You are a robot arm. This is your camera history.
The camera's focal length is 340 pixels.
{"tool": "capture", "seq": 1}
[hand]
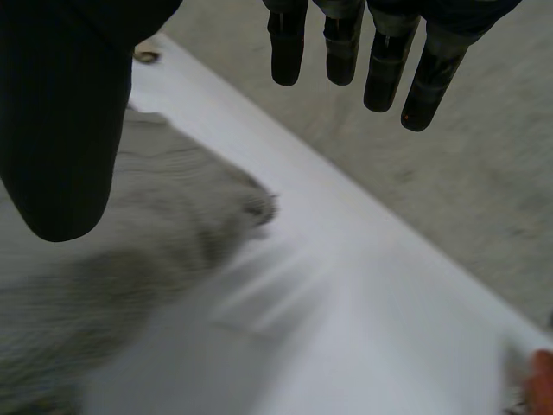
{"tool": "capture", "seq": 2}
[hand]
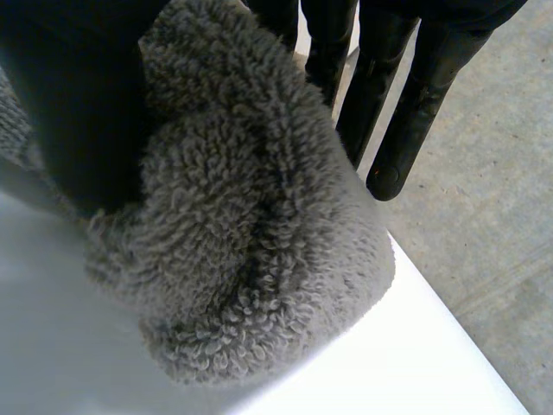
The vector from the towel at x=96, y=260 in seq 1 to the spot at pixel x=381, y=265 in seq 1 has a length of 32.5 cm.
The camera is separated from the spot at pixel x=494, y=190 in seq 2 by 55.8 cm.
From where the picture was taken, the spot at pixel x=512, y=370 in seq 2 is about 48.9 cm away.
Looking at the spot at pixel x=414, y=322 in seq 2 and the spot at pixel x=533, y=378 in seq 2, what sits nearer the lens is the spot at pixel x=414, y=322 in seq 2.
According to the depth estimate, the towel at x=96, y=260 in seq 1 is 20.5 cm from the camera.
